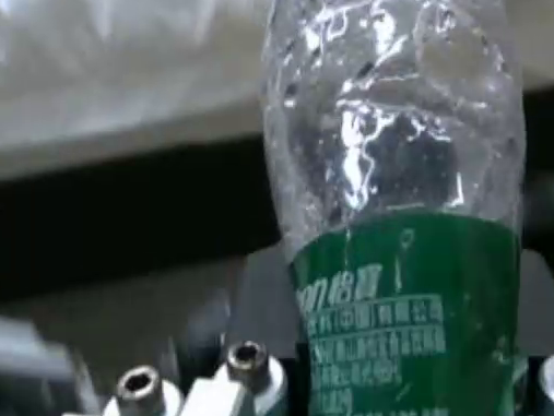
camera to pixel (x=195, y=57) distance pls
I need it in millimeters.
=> 586 millimeters
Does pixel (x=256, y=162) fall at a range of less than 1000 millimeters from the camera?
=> yes
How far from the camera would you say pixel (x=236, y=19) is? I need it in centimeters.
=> 58.2 centimeters
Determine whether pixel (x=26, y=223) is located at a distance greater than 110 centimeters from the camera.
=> no
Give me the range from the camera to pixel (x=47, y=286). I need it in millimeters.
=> 658 millimeters
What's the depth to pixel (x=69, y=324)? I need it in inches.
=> 27.1 inches
